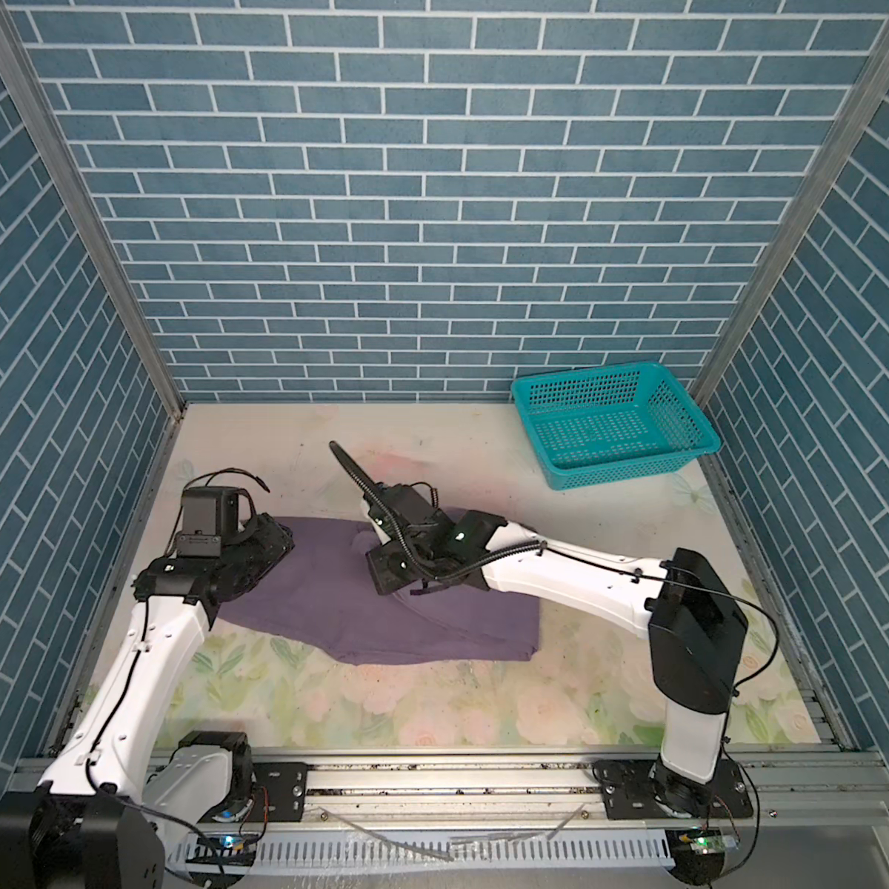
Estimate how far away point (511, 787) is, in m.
0.770
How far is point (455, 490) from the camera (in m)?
1.095
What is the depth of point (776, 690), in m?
0.853
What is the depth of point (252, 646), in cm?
88.7
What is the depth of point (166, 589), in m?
0.545
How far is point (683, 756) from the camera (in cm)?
62.5
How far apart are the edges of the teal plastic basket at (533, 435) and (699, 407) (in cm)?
33.2
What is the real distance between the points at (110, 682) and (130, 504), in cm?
71.7
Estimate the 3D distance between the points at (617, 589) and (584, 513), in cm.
60.1
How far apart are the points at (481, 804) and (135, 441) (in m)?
0.909
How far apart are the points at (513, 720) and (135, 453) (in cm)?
87.1
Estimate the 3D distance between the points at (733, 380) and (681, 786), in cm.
81.1
